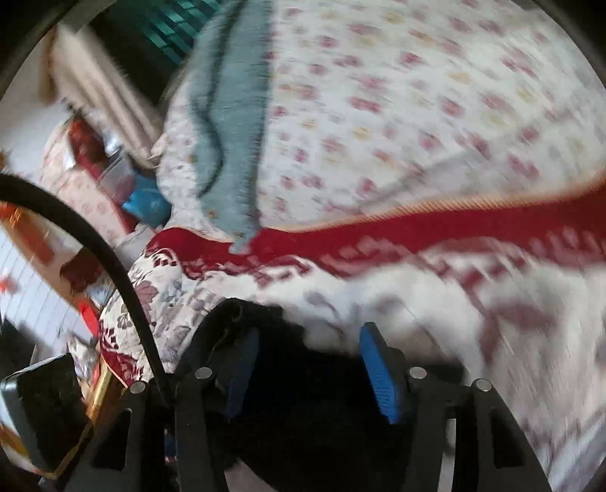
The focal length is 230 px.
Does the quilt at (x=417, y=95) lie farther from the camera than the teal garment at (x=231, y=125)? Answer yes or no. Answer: no
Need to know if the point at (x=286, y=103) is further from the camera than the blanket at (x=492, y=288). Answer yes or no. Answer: yes
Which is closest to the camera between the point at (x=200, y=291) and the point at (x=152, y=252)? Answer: the point at (x=200, y=291)
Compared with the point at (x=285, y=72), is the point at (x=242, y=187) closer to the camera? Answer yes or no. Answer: no
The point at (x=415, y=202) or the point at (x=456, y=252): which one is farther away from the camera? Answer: the point at (x=415, y=202)
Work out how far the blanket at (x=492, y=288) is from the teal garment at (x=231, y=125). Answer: 21.5 in
